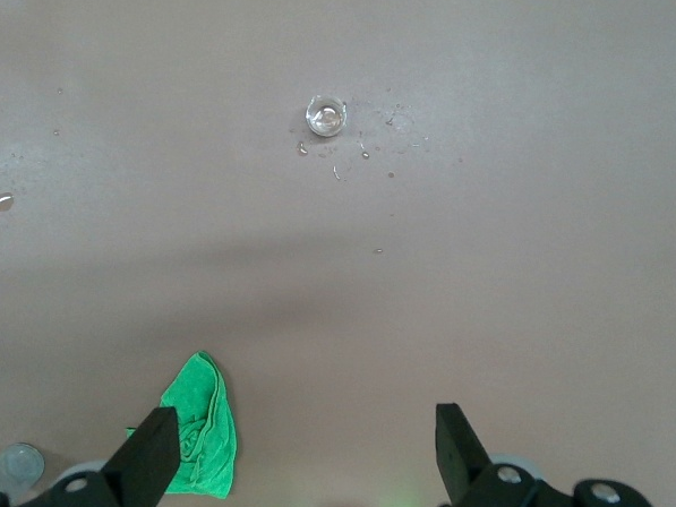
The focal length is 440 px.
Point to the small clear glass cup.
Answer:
(326, 117)

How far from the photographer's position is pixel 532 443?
0.693 metres

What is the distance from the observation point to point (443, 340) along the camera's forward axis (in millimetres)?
665

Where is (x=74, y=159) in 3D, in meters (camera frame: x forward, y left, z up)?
(0.625, 0.380, 0.136)

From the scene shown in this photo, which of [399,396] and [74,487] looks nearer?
[74,487]

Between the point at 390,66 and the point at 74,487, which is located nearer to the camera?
the point at 74,487

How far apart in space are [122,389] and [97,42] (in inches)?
20.30

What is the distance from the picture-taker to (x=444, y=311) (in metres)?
0.656

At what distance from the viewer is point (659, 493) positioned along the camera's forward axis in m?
0.704

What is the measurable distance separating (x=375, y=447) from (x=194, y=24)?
2.240 feet

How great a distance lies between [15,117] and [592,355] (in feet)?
3.010

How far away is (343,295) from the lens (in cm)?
65.6

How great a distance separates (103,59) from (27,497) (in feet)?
2.346

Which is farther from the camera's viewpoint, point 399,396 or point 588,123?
point 399,396

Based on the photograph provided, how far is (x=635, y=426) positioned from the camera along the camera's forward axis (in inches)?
26.88

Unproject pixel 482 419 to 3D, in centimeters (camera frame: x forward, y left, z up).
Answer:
(68.8, -22.8, -26.2)

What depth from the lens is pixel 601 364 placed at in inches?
26.21

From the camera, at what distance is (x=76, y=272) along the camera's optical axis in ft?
2.153
